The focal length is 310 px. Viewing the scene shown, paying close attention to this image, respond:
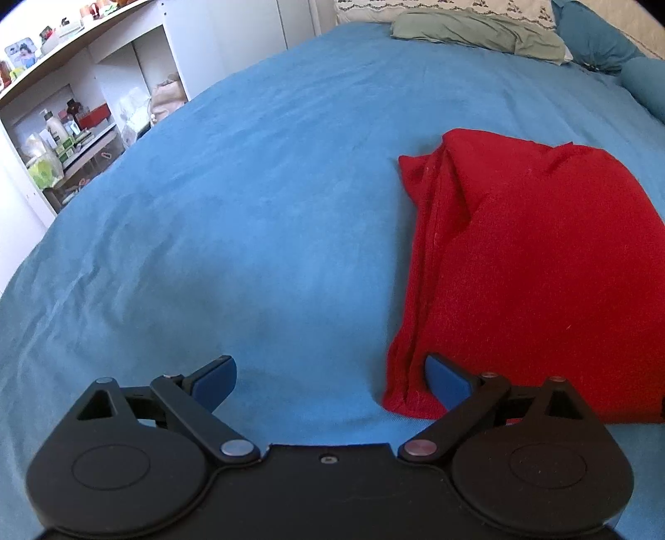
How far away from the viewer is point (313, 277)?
0.199 metres

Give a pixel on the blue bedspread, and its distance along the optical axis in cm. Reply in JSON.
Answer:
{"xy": [249, 207], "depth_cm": 25.2}

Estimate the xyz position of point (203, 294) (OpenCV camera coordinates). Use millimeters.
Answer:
(-85, 4, 199)

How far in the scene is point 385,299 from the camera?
18.3 cm

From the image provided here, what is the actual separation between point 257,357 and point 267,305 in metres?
0.035

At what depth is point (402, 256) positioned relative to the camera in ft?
0.658

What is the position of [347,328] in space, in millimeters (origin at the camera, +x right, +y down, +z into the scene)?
(11, 23, 175)

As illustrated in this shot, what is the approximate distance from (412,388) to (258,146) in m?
0.304

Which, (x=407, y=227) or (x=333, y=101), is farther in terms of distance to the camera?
(x=333, y=101)

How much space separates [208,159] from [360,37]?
83.4 centimetres

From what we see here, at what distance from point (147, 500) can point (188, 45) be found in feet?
3.003

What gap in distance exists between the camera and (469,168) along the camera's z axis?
0.216 meters

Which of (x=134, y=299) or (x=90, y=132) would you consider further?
(x=90, y=132)

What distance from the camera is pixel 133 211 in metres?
0.276

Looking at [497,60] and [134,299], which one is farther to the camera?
[497,60]

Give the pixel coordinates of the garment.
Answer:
(519, 270)

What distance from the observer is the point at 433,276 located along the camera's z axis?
17.3 cm

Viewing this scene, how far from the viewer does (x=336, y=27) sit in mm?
925

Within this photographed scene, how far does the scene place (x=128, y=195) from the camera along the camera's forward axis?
0.296 m
